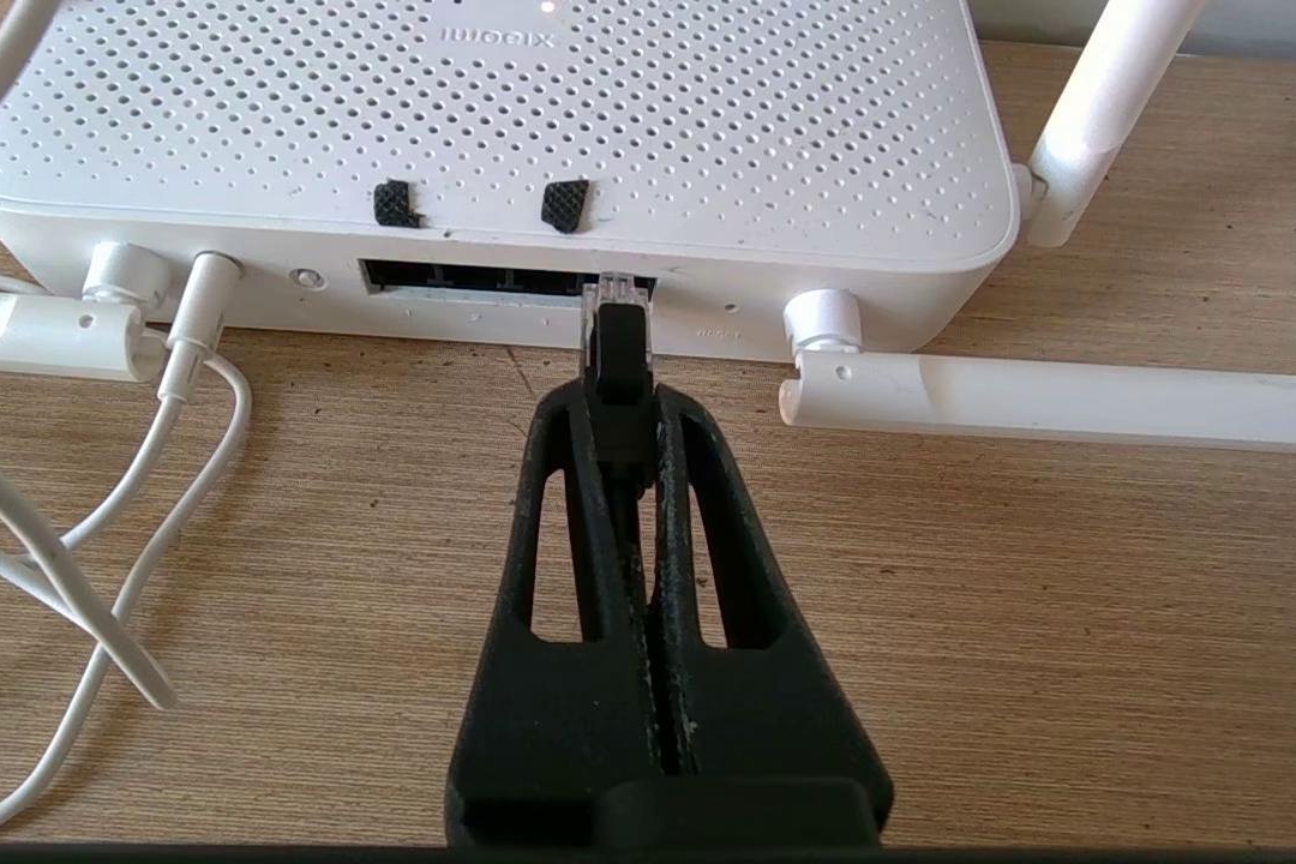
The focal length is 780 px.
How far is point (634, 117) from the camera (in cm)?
14.2
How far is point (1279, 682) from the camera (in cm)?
13.8
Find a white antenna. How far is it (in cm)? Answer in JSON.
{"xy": [1104, 94], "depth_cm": 13.5}
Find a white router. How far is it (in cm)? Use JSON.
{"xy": [437, 154], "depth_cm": 13.8}
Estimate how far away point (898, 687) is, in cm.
13.7
